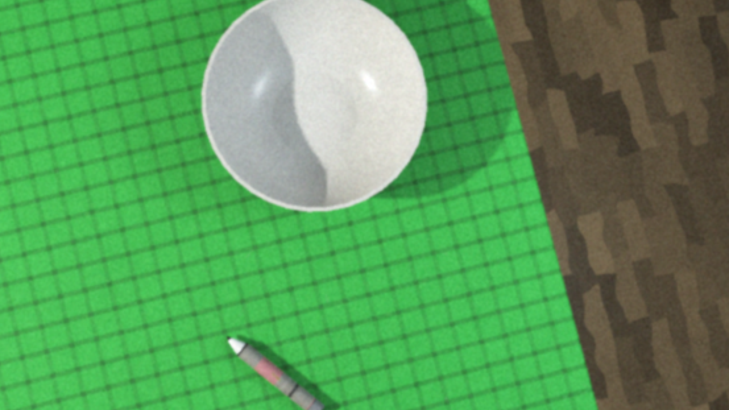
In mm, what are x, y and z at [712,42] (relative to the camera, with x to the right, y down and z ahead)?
(705, -328, 1727)

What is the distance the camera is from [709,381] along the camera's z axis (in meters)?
1.649

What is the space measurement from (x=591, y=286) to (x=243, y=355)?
3.570 feet

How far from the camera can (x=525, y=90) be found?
5.559ft

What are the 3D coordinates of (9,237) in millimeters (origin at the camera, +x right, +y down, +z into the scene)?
(-312, 29, 735)

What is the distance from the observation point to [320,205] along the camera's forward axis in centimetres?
70.2

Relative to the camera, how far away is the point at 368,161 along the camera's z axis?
0.742 metres

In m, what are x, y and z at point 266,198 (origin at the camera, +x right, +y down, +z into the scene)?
(-0.080, -0.005, 0.689)

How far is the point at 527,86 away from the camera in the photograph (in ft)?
5.563

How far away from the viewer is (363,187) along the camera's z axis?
2.352ft

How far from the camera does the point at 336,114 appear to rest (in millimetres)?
759

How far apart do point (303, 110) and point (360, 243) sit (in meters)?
0.130

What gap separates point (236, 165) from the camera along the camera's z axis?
70.7 centimetres

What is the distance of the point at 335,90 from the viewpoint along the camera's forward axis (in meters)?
0.761
